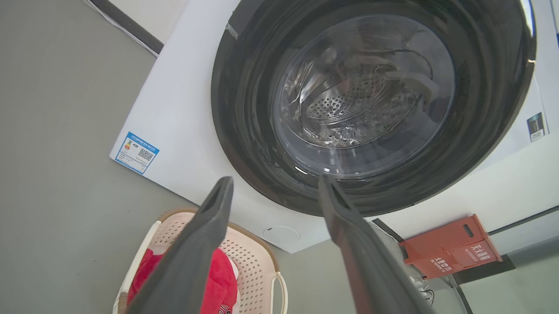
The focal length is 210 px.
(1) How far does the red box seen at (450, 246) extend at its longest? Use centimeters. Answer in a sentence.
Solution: In real life, the red box seen at (450, 246) is about 41.1 cm long.
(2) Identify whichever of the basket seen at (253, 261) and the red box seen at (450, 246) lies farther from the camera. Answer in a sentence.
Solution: Of the pair the basket seen at (253, 261) and the red box seen at (450, 246), the one farther out is the red box.
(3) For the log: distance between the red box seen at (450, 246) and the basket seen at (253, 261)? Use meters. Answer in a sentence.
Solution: In the real scene, the red box seen at (450, 246) and the basket seen at (253, 261) are separated by 1.187 m, point to point.
